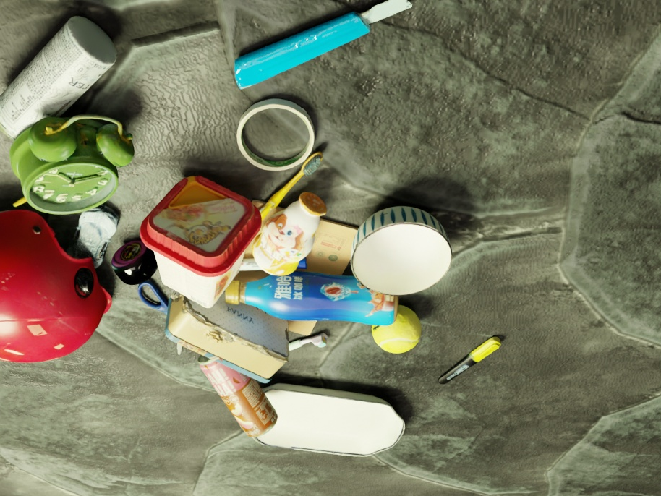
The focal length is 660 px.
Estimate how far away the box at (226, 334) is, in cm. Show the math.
Opposite edges: (169, 304), (288, 358)
Physical span ≈ 17.6 cm
Apparent span = √((288 − 169)² + (358 − 304)²) = 131 px
Distance from the camera = focal length × physical span / apparent span = 660 × 17.6 / 131 = 88.7 cm
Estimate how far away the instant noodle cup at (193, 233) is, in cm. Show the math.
Opposite edges: (222, 186), (170, 288)
Physical span ≈ 13.7 cm
Apparent span = √((222 − 170)² + (288 − 186)²) = 114 px
Distance from the camera = focal length × physical span / apparent span = 660 × 13.7 / 114 = 79.3 cm
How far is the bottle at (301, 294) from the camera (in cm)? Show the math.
Opposite edges: (225, 293), (398, 303)
Physical span ≈ 22.3 cm
Apparent span = √((398 − 225)² + (303 − 293)²) = 173 px
Distance from the camera = focal length × physical span / apparent span = 660 × 22.3 / 173 = 85.1 cm
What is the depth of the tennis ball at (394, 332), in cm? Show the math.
Opposite edges: (378, 346), (417, 316)
Physical span ≈ 6.7 cm
Apparent span = √((417 − 378)² + (346 − 316)²) = 49 px
Distance from the camera = focal length × physical span / apparent span = 660 × 6.7 / 49 = 90.2 cm
